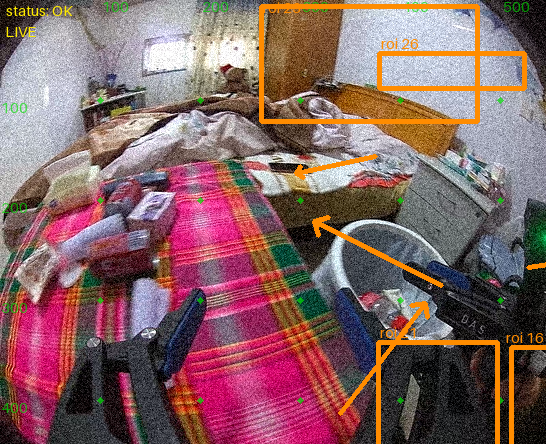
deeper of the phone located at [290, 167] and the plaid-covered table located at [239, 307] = the phone
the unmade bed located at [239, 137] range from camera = 0.76 m
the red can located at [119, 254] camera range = 0.19 m
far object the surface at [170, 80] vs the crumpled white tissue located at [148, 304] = the surface at [170, 80]
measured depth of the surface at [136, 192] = 0.30 m
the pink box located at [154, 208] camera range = 0.26 m
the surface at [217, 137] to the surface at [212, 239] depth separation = 0.42 m
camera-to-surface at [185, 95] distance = 1.96 m
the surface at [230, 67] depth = 1.85 m
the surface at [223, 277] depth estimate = 0.24 m
